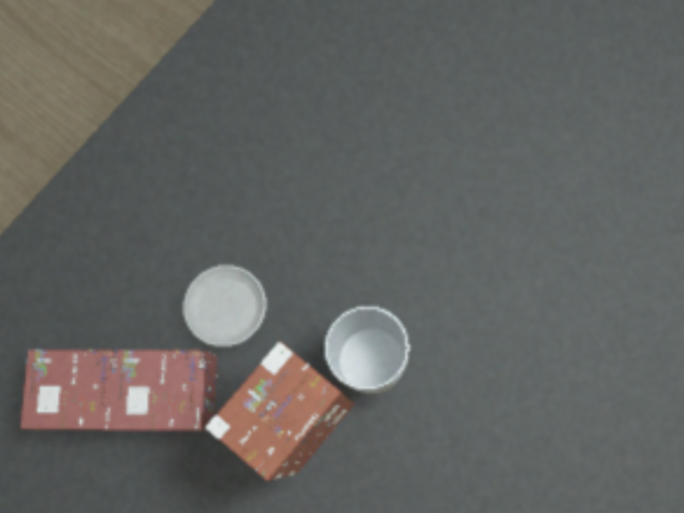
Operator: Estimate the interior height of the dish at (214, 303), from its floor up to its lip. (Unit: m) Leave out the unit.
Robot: 0.008
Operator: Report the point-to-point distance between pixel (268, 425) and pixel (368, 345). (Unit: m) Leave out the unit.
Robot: 0.162
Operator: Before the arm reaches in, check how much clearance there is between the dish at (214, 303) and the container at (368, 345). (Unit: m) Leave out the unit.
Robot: 0.072
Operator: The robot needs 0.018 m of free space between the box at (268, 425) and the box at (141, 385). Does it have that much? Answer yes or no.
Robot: yes
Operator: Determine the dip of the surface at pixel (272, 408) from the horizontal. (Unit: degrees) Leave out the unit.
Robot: 0
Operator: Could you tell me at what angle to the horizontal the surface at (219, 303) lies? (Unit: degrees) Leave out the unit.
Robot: 0
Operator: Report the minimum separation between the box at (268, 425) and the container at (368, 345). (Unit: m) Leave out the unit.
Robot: 0.007
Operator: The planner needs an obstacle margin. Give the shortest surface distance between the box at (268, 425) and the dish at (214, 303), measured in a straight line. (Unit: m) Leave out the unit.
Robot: 0.051
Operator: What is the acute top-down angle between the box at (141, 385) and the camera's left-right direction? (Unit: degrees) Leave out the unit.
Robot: 1
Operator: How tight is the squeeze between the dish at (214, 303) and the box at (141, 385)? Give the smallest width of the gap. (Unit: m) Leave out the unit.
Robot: 0.008
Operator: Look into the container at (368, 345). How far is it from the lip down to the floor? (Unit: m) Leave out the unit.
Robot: 0.081
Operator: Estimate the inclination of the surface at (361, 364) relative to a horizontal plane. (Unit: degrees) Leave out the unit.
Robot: 0
